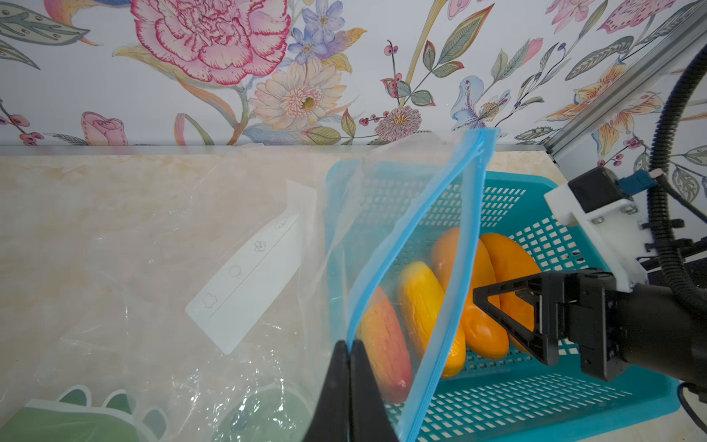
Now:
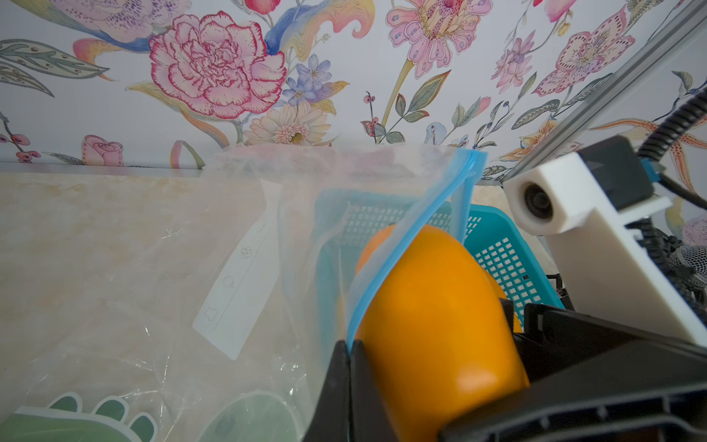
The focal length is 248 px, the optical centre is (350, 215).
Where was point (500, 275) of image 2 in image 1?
[547, 258]
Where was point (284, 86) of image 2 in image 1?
[289, 40]
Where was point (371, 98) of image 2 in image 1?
[394, 49]
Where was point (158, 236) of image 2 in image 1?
[164, 219]
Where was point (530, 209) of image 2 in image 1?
moved
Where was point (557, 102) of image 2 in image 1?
[630, 39]
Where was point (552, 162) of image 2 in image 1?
moved
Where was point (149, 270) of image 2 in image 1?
[156, 256]
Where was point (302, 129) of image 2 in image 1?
[314, 92]
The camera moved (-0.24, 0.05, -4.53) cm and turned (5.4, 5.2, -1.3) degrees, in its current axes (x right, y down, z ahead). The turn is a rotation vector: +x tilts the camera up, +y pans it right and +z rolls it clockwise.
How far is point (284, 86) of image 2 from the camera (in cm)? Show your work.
In image 1: (289, 40)
Lens distortion: small, but non-square pixels can throw off triangulation
Depth by eye: about 35.4 cm
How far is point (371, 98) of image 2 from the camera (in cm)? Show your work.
In image 1: (394, 49)
Lens distortion: small, but non-square pixels can throw off triangulation
Depth by eye: about 40.7 cm
